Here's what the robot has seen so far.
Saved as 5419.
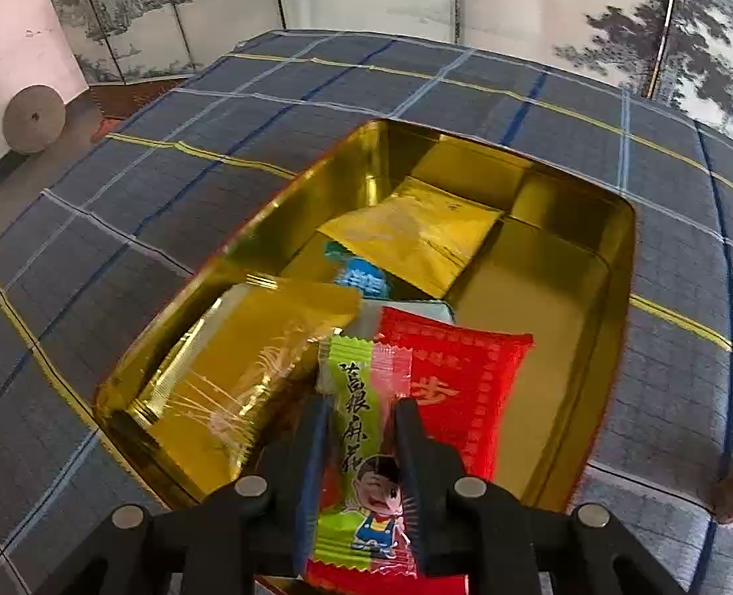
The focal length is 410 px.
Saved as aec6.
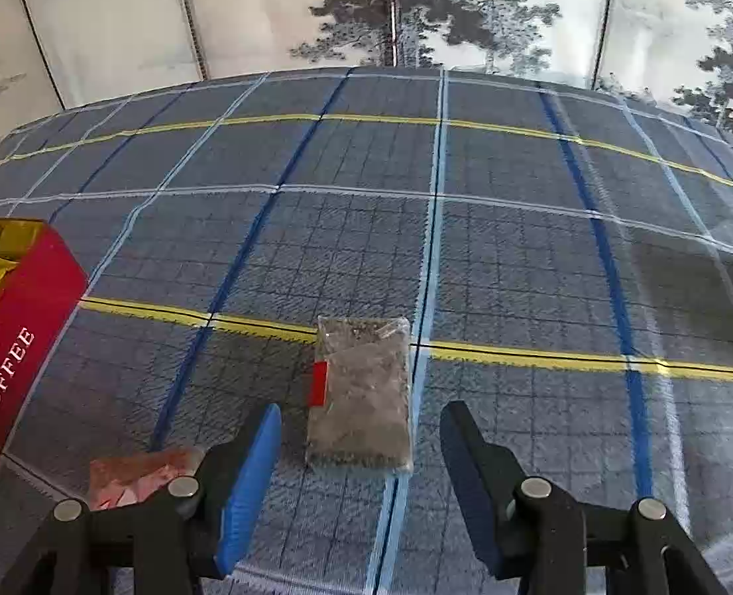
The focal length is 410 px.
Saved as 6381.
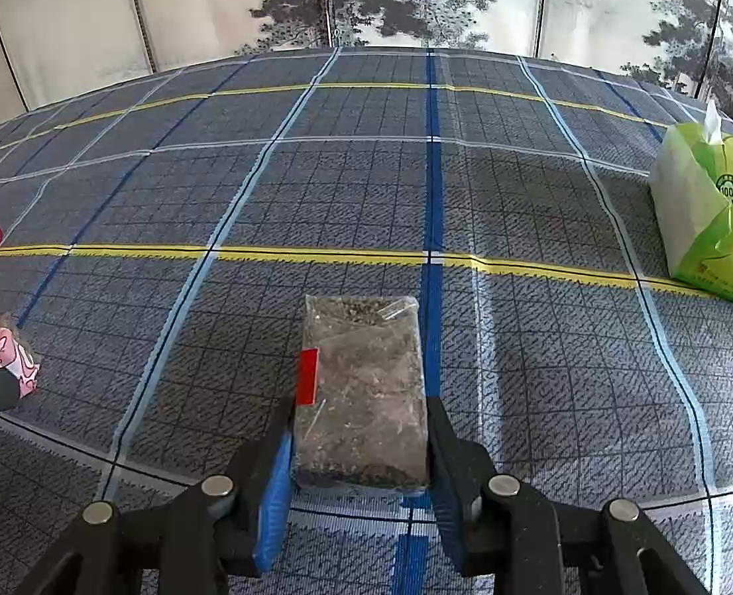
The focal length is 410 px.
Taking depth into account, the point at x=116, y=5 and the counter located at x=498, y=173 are 1.088 meters apart.
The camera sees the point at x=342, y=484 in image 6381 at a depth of 0.093 meters.
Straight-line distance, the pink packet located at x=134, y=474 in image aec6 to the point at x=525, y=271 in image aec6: 0.203 meters.
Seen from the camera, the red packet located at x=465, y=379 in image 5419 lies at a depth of 0.135 meters.
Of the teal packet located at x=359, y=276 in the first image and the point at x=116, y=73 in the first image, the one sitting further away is the point at x=116, y=73 in the first image.
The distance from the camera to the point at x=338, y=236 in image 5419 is 0.207 meters.
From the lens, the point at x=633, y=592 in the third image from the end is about 0.046 meters away.
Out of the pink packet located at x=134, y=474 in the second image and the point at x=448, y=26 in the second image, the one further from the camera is the point at x=448, y=26 in the second image.
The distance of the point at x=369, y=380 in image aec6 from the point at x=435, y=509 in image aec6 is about 0.055 meters.
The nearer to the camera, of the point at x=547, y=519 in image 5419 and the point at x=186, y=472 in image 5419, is the point at x=547, y=519 in image 5419.
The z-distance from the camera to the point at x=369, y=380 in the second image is 0.141 meters.
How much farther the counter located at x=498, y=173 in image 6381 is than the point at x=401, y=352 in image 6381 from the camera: 0.107 meters.
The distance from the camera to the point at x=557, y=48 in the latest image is 0.777 meters.
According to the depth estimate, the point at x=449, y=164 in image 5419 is 0.243 meters from the camera.
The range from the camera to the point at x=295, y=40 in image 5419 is 0.523 meters.
